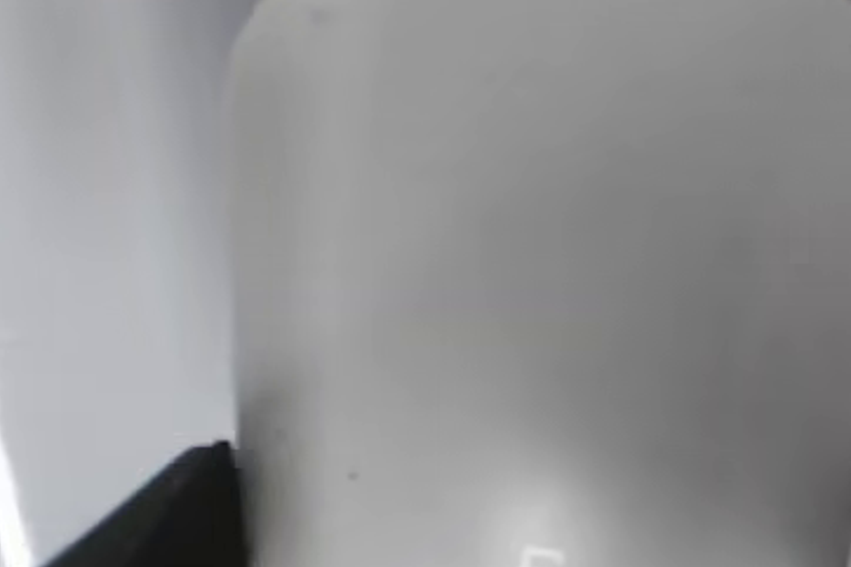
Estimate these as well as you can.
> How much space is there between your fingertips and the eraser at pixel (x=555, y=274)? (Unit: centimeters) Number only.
3.3
